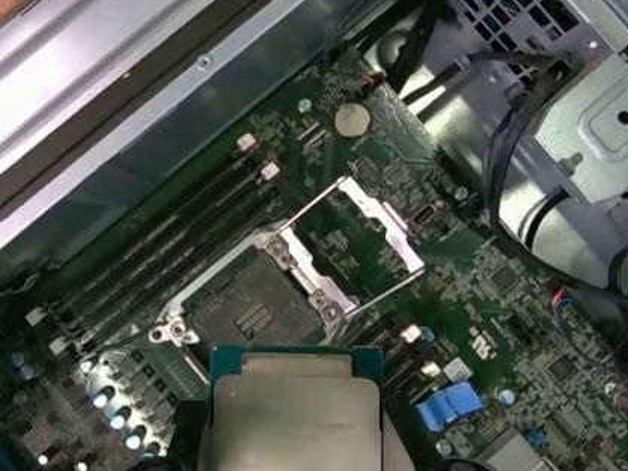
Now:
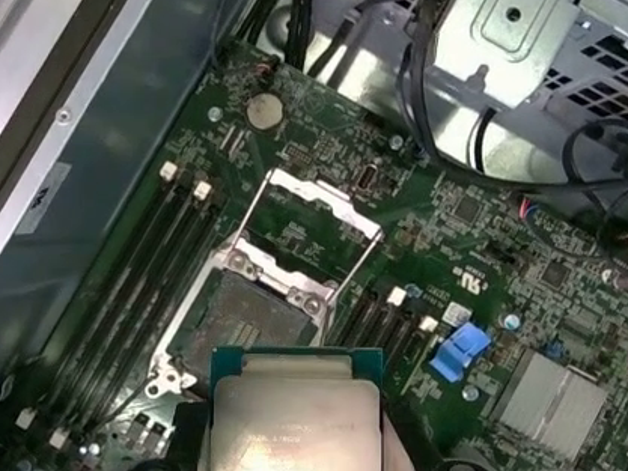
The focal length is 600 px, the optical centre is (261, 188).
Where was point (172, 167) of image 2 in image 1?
[250, 140]
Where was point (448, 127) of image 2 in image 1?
[512, 196]
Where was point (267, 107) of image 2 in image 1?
[355, 117]
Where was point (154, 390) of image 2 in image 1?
[157, 335]
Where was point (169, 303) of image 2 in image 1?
[200, 261]
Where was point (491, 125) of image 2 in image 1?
[554, 210]
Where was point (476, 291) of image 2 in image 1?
[484, 356]
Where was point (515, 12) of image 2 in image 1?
[627, 117]
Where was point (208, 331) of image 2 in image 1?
[226, 301]
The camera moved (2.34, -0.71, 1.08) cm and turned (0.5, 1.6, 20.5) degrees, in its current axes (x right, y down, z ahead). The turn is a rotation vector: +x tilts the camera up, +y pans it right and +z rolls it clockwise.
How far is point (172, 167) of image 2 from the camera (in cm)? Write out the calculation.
Same point in image 1: (250, 140)
Lens distortion: small
Without the rotation = (250, 140) rotated by (-0.5, -1.6, -20.5) degrees = (218, 155)
Shift in x = 218 − 172 = 46 px
Pixels from centre = 218 − 261 = -43 px
Depth = (focal length × move right − pixels from centre × move ahead) ÷ shift = (600 × 2.34 − (-43) × 1.08) ÷ 46 = (1404 − (-46.44)) ÷ 46 = 1450.44 ÷ 46 = 31.5 cm
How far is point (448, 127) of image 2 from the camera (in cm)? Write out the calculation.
Same point in image 1: (512, 196)
Lens distortion: small
Without the rotation = (512, 196) rotated by (-0.5, -1.6, -20.5) degrees = (481, 117)
Shift in x = 481 − 448 = 33 px
Pixels from centre = 481 − 261 = 220 px
Depth = (focal length × move right − pixels from centre × move ahead) ÷ shift = (600 × 2.34 − 220 × 1.08) ÷ 33 = (1404 − 237.6) ÷ 33 = 1166.4 ÷ 33 = 35.3 cm
